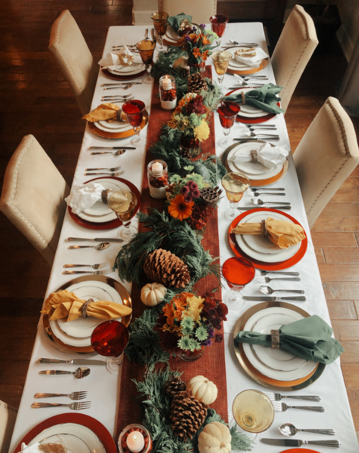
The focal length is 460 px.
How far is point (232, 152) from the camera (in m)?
2.21
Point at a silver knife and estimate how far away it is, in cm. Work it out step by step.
Position in the image: (301, 442)
Endpoints: (261, 441), (341, 444)
Apparent size = sqrt((341 - 261)^2 + (444 - 441)^2) = 80 px
True size: about 25.6 cm
Depth = focal length * true size / apparent size = 460 * 25.6 / 80 = 147.2 cm
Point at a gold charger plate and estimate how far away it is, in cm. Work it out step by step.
Position in the image: (259, 375)
Endpoints: (247, 310), (293, 390)
Apparent size = sqrt((293 - 247)^2 + (390 - 310)^2) = 92 px
True size: about 31.7 cm
Depth = focal length * true size / apparent size = 460 * 31.7 / 92 = 158.5 cm
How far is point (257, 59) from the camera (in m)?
2.64
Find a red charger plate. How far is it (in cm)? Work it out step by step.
Position in the image: (263, 264)
Endpoints: (228, 230), (302, 257)
Apparent size = sqrt((302 - 228)^2 + (257 - 230)^2) = 79 px
True size: about 31.6 cm
Depth = focal length * true size / apparent size = 460 * 31.6 / 79 = 184.0 cm
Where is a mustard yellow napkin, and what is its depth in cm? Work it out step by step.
Position in the image: (75, 306)
Endpoints: (45, 305), (130, 312)
Apparent size = sqrt((130 - 45)^2 + (312 - 305)^2) = 85 px
True size: about 31.5 cm
Depth = focal length * true size / apparent size = 460 * 31.5 / 85 = 170.5 cm
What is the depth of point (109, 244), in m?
1.94
